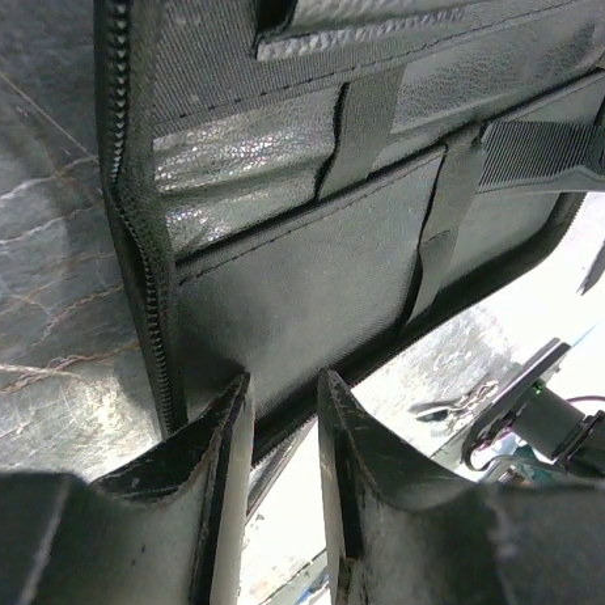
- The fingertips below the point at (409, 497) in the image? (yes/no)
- no
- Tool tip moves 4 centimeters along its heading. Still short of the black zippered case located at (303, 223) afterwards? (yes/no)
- no
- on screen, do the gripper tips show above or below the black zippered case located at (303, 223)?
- below
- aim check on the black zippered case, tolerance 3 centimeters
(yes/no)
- no
